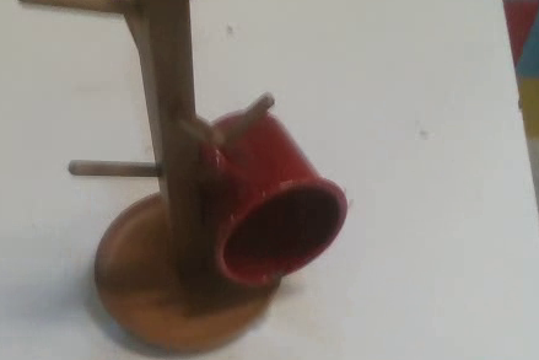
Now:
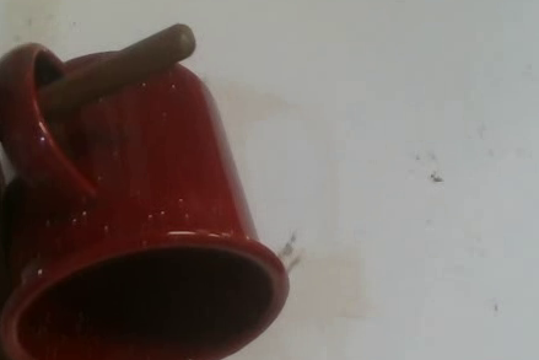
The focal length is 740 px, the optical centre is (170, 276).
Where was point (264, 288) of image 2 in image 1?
[335, 205]
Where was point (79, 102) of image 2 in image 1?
[232, 137]
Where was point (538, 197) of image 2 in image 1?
[495, 130]
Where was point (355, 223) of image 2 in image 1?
[383, 173]
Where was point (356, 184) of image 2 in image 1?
[378, 151]
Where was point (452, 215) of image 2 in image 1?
[442, 155]
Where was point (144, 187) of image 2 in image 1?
[267, 169]
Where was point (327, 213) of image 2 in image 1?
[364, 172]
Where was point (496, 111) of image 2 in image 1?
[457, 85]
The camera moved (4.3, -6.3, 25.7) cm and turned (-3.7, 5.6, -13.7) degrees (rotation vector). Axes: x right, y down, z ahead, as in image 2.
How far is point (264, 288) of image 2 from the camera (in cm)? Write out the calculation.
Match in image 1: (335, 205)
Lens distortion: small
With the camera's turn undone = (335, 205) rotated by (3.7, -5.6, 13.7) degrees = (279, 191)
Shift in y = 191 - 288 = -97 px
Pixels from centre = 191 - 276 = -85 px
Depth = (focal length * move down - pixels from centre * move ahead) / shift = (740 * (-6.3) - (-85) * 25.7) / (-97) = (-4662 - (-2184.5)) / (-97) = -2477.5 / (-97) = 25.5 cm
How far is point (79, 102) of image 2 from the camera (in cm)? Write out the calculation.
Match in image 1: (232, 137)
Lens distortion: small
With the camera's turn undone = (232, 137) rotated by (3.7, -5.6, 13.7) degrees = (198, 98)
Shift in x = 198 - 79 = 119 px
Pixels from centre = 198 - 170 = 28 px
Depth = (focal length * move right - pixels from centre * move ahead) / shift = (740 * 4.3 - 28 * 25.7) / 119 = (3182 - 719.6) / 119 = 2462.4 / 119 = 20.7 cm
